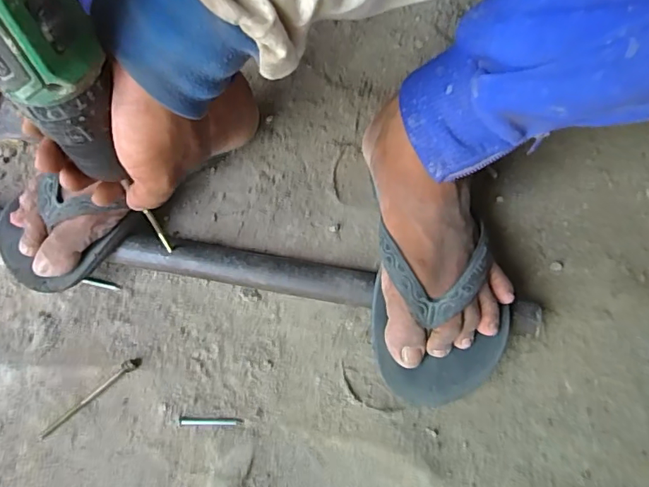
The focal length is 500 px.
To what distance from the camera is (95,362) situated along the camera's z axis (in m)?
0.43

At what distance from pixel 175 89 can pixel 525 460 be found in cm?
36.9

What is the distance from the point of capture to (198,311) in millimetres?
443

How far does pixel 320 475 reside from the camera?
395mm

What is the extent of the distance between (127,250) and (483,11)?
1.069ft

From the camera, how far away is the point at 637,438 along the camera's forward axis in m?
0.40

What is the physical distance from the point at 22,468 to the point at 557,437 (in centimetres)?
43.0

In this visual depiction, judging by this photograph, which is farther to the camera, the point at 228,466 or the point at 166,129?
the point at 228,466

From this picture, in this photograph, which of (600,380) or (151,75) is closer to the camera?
(151,75)

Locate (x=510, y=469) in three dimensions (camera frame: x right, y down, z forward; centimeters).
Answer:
(14.5, 17.7, 39.2)

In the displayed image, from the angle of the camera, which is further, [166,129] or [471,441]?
[471,441]

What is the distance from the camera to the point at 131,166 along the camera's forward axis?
26.6 cm

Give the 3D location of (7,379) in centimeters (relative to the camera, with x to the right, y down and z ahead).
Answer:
(-27.0, 11.6, 42.8)

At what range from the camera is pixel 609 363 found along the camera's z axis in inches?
16.24

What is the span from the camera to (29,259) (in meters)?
0.42

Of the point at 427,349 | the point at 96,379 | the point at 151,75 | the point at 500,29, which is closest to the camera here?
the point at 151,75

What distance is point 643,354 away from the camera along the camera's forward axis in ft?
1.36

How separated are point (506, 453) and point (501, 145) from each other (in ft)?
0.78

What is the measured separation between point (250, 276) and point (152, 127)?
0.19 meters

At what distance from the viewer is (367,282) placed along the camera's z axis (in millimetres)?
412

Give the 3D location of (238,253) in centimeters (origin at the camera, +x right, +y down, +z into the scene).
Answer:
(-7.2, 0.9, 42.4)

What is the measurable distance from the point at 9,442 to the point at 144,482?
0.12m

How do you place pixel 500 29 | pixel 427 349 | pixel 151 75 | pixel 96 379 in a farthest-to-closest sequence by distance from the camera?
pixel 96 379
pixel 427 349
pixel 500 29
pixel 151 75
